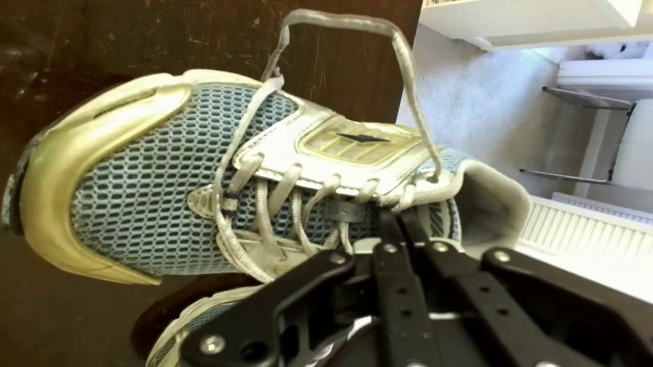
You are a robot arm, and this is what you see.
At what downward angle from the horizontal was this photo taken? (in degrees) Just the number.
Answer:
52
